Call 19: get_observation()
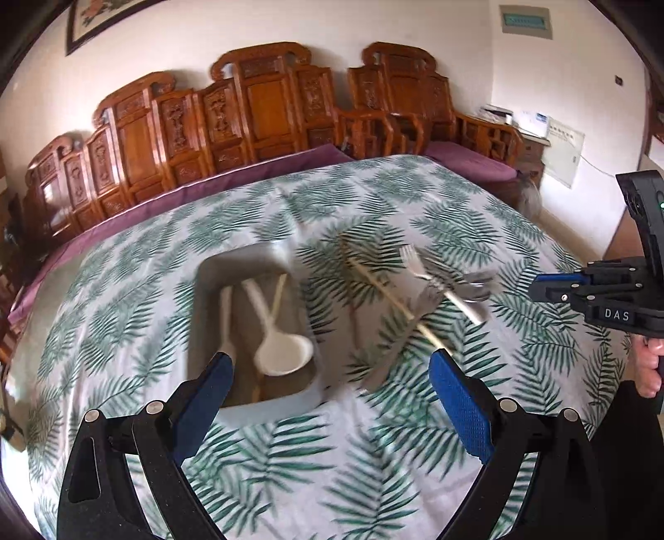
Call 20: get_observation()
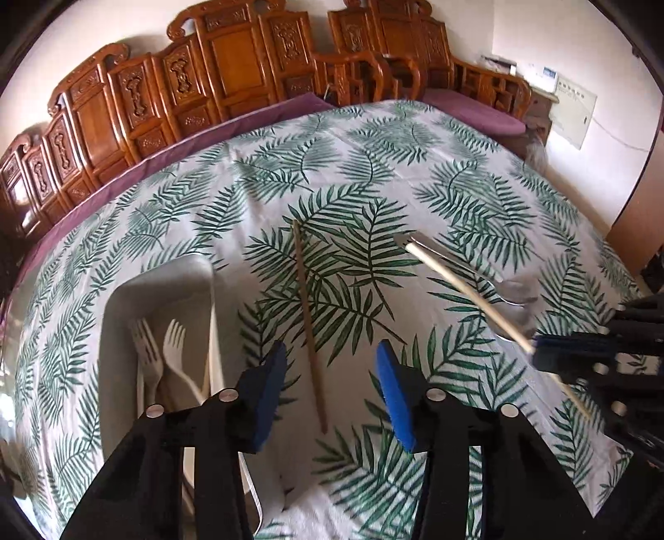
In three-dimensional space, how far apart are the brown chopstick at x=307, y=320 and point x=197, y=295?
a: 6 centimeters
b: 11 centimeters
b
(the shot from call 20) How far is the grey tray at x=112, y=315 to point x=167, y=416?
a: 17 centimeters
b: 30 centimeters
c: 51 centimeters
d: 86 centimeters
a
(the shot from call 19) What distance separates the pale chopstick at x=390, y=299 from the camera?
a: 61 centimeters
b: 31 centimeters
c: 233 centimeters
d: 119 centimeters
b
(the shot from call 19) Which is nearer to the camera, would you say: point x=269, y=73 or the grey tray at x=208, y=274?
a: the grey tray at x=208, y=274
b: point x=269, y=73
a
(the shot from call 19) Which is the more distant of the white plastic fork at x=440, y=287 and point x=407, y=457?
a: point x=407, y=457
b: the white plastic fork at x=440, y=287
b
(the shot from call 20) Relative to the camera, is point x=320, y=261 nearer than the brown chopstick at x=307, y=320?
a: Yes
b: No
b
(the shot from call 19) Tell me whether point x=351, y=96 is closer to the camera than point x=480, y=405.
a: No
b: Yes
a
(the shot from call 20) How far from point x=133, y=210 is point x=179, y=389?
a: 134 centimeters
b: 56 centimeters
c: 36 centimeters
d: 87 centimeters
c
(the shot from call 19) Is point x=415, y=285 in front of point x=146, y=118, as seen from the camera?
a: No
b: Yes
b
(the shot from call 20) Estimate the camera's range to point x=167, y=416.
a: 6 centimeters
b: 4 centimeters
a
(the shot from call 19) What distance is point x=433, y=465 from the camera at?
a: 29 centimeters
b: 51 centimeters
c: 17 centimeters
c
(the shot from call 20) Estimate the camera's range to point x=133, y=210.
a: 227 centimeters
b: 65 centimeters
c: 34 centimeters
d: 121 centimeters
c
